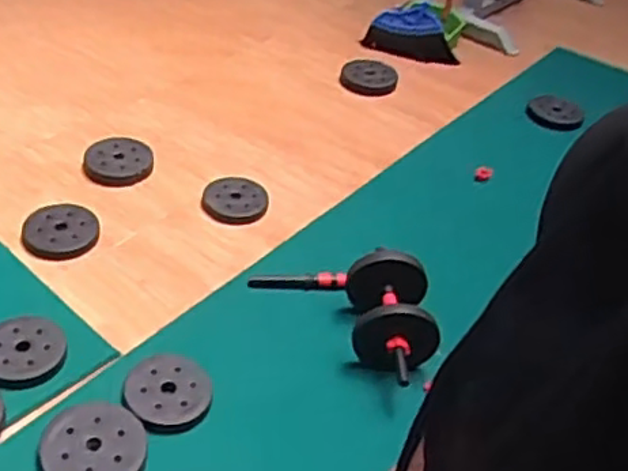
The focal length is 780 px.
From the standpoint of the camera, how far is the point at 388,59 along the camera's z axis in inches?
94.62

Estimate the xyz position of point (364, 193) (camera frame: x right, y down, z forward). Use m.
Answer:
(0.128, -0.106, 2.017)

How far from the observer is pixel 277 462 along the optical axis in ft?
4.811

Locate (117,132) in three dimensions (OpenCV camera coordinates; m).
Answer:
(-0.567, -0.296, 2.212)

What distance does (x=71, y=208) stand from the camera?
6.169 ft

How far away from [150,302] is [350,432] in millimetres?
509

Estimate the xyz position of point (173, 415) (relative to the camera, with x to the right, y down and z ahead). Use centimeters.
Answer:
(-26.5, 33.9, 147.1)

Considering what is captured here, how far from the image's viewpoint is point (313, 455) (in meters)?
1.487

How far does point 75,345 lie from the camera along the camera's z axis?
5.167ft

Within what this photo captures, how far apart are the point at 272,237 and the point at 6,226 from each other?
2.126ft

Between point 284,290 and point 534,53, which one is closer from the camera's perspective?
point 284,290

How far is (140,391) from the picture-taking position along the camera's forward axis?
4.891 ft

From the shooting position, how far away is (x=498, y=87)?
242.6 cm

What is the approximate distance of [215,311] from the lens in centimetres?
167.0

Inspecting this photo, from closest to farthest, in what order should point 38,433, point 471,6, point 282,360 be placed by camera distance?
point 38,433
point 282,360
point 471,6

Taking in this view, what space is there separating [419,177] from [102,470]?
3.612 ft

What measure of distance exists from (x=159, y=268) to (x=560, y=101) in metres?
1.263

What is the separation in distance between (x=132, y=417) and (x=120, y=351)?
0.590 feet

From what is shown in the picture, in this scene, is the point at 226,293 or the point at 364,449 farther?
the point at 226,293

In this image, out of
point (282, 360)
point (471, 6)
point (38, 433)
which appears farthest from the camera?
point (471, 6)

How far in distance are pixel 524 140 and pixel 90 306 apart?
1.192 metres

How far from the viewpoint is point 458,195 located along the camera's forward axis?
2002 millimetres

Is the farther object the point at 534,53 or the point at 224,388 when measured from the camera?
the point at 534,53
